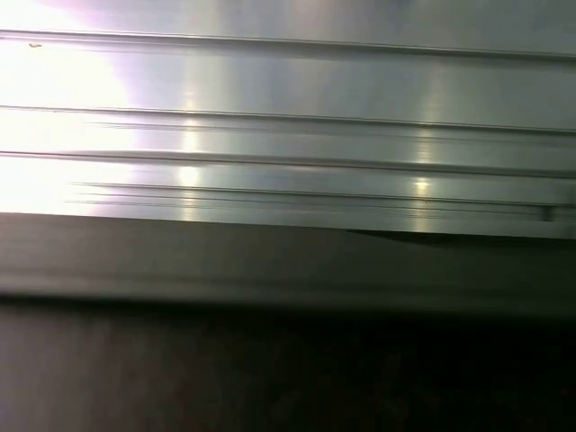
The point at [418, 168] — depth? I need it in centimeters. 19.4 cm
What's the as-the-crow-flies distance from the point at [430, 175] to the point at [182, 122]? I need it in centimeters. 14.3 cm
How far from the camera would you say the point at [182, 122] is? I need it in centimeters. 20.4 cm
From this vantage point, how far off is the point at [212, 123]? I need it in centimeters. 20.2 cm
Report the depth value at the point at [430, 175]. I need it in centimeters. 19.5 cm
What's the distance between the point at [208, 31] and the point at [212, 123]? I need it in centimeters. 4.8 cm
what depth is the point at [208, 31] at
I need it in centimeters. 18.8 cm
